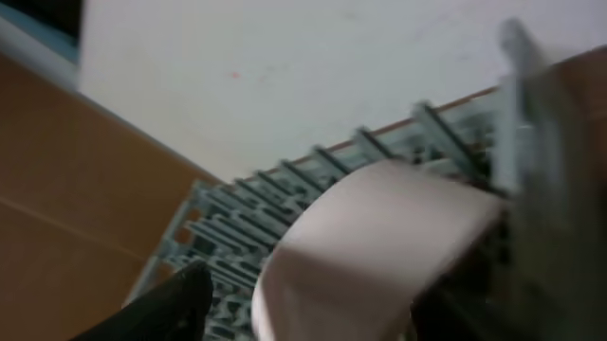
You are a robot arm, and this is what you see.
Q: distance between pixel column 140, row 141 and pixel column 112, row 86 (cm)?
13.0 cm
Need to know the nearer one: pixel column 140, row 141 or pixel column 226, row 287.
pixel column 226, row 287
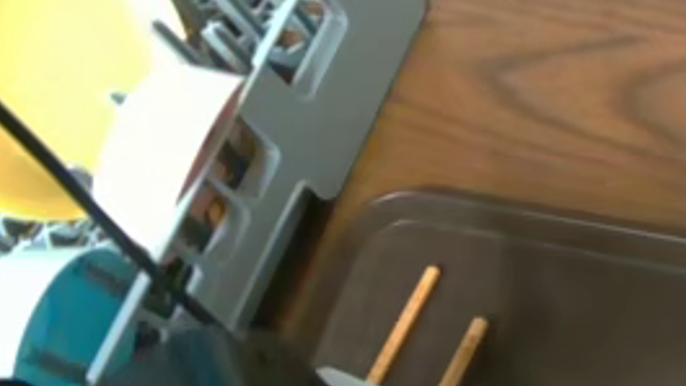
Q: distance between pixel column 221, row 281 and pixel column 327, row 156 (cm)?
10.3 cm
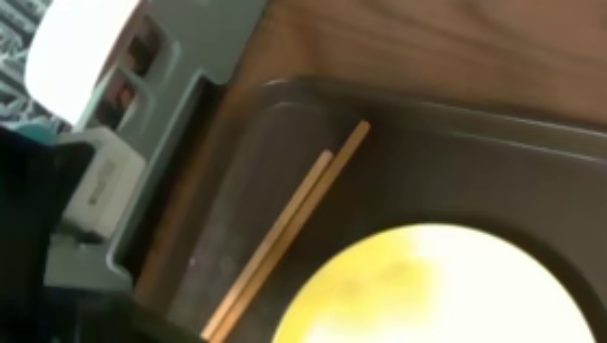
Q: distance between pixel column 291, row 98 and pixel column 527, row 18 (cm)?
16.9 cm
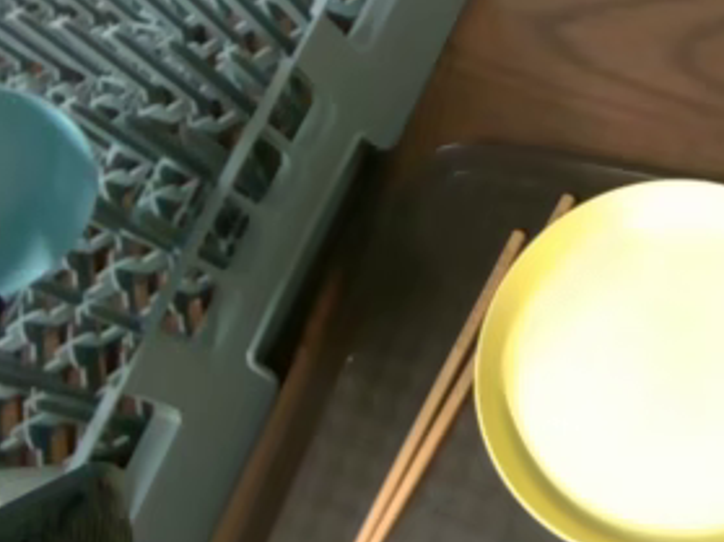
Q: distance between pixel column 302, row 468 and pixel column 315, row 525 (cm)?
3.2 cm
